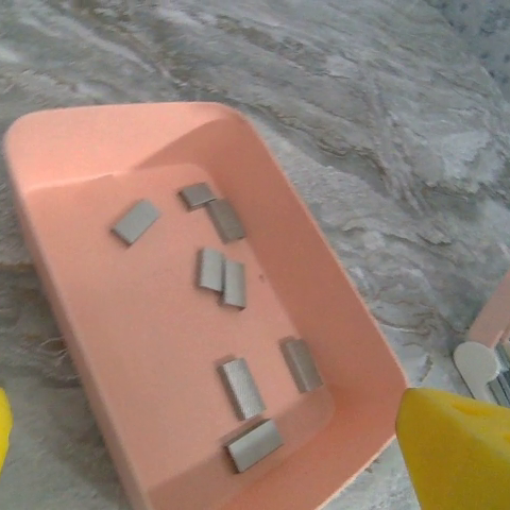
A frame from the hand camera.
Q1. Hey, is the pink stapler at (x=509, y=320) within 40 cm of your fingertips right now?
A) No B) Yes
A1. B

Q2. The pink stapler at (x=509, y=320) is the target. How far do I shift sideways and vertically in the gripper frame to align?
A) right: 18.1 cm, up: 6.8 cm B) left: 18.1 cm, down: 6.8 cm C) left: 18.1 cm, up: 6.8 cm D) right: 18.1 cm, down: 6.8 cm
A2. D

